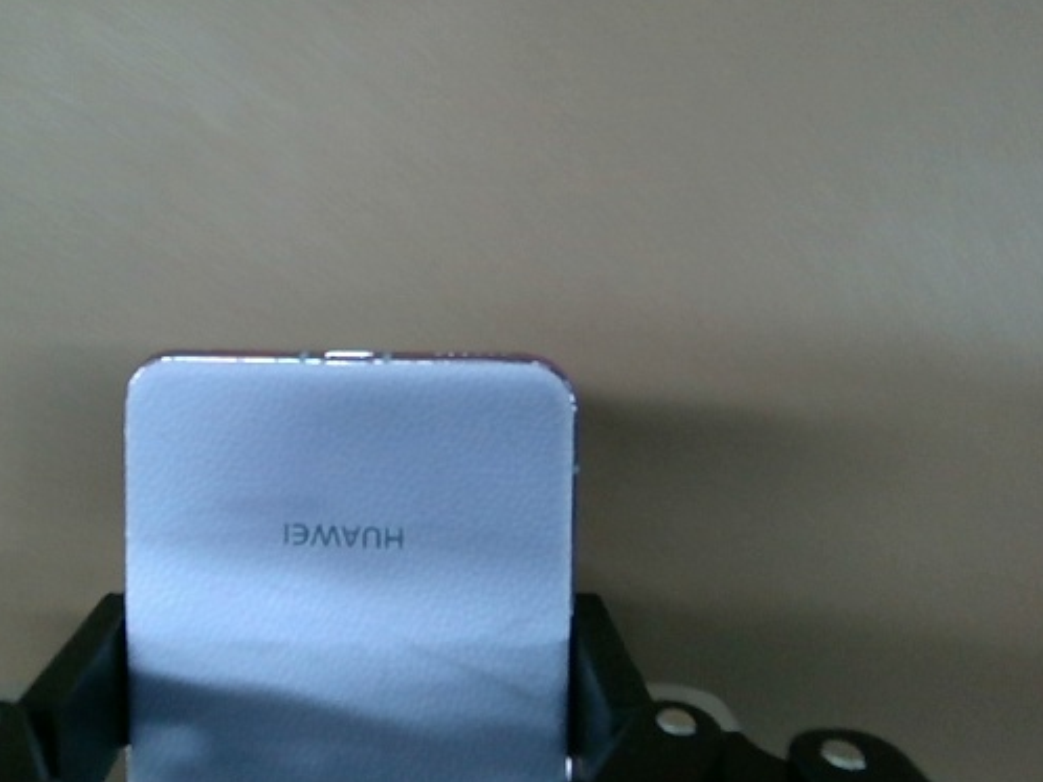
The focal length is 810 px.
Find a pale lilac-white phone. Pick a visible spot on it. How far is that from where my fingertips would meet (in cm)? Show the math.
Where the fingertips would meet: at (351, 622), depth: about 16.4 cm
Pale lilac-white phone: at (350, 516), depth: about 12.6 cm
Forward = object depth - fingertip depth = 12.6 - 16.4 = -3.8 cm
Right of the fingertips: about 0.2 cm
Down from the fingertips: about -3.1 cm
Distance = sqrt(forward^2 + right^2 + down^2) = sqrt((-3.8)^2 + 0.2^2 + (-3.1)^2) = 4.9 cm
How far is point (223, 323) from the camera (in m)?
0.183
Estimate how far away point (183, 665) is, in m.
0.128
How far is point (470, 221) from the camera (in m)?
0.184
